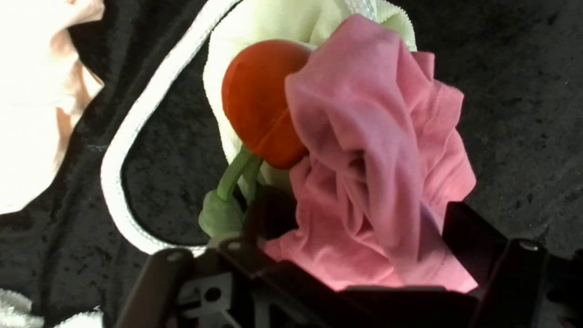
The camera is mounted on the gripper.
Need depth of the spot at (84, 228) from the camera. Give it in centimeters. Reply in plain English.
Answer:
27.4 centimetres.
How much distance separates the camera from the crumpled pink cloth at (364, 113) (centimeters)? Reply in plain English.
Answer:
It's about 13.8 centimetres away.
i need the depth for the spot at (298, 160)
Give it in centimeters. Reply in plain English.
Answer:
It's about 18.6 centimetres away.
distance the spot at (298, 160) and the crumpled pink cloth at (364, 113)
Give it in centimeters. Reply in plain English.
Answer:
Estimated: 5.8 centimetres.
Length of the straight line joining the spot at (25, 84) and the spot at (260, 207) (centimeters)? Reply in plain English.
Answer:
It comes to 18.7 centimetres.
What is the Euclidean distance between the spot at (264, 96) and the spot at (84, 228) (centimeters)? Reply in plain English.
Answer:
Looks like 20.2 centimetres.
